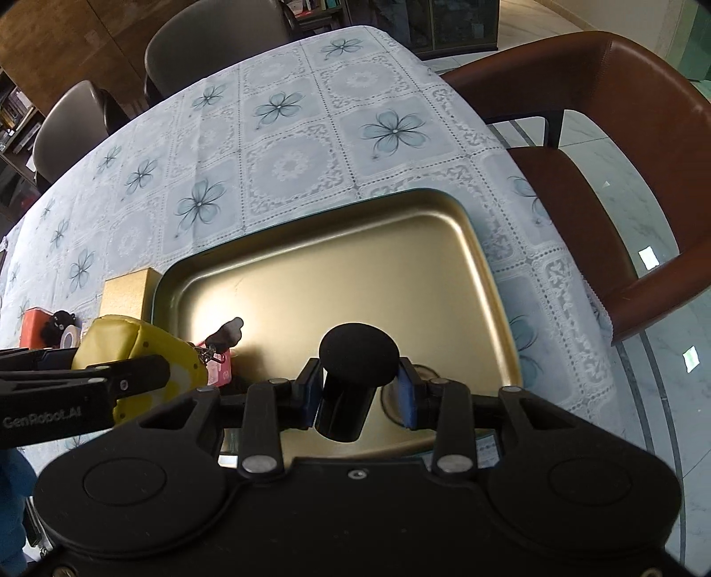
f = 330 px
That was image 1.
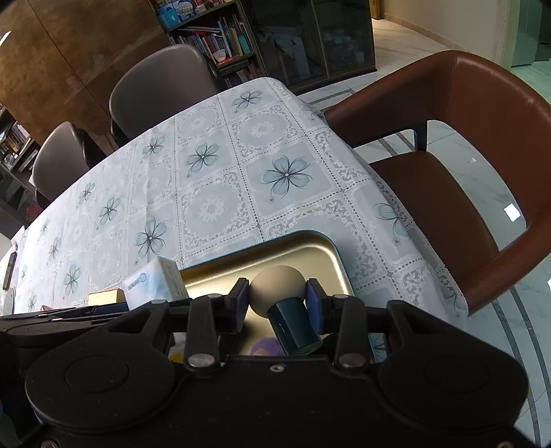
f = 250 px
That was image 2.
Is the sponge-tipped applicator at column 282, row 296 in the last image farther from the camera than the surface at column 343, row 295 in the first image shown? No.
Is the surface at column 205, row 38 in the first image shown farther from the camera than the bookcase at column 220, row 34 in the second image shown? No.
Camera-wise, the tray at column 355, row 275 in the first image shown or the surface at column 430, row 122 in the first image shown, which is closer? tray at column 355, row 275 in the first image shown
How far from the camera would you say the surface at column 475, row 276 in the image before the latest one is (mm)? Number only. 269
